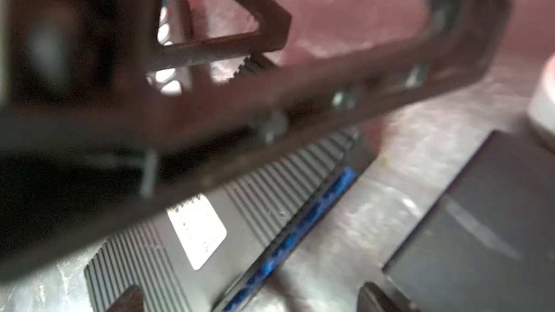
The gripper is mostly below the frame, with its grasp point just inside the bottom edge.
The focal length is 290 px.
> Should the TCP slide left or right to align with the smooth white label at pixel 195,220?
left
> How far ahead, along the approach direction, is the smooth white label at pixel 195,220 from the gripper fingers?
3.5 cm
